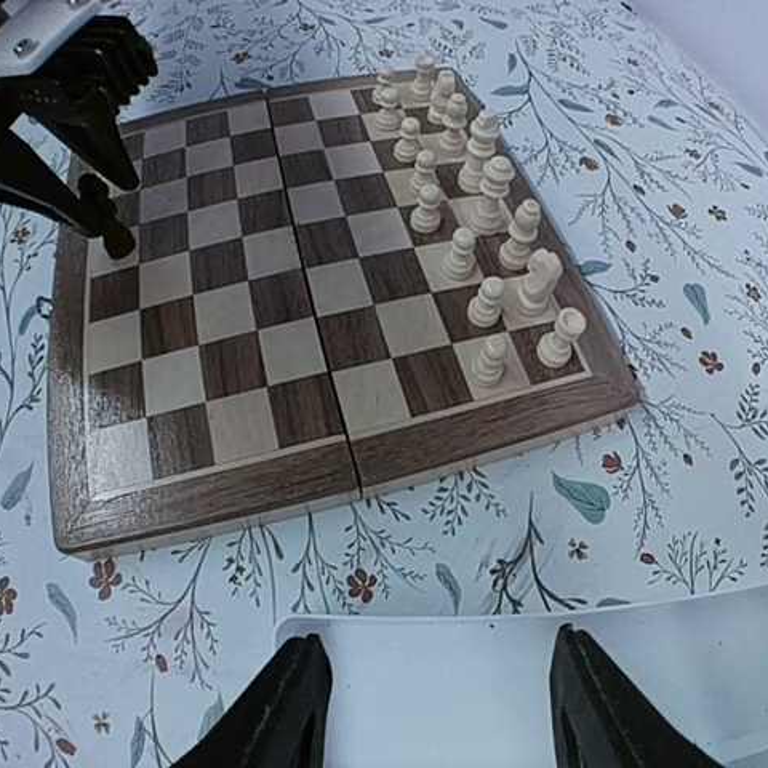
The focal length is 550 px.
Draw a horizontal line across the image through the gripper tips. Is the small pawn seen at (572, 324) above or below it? above
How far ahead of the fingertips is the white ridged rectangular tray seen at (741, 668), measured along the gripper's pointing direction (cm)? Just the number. 7.5
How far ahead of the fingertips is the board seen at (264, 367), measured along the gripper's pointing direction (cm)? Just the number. 16.0
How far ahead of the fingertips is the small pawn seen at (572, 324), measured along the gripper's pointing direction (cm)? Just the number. 16.5
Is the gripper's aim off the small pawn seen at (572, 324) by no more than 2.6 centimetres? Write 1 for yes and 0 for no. 0
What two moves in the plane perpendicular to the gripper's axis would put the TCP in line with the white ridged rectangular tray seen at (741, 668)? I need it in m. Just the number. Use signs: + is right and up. (0.159, -0.141)
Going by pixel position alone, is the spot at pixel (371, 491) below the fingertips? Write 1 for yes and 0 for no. 0
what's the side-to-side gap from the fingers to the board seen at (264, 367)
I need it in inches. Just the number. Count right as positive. -3.0
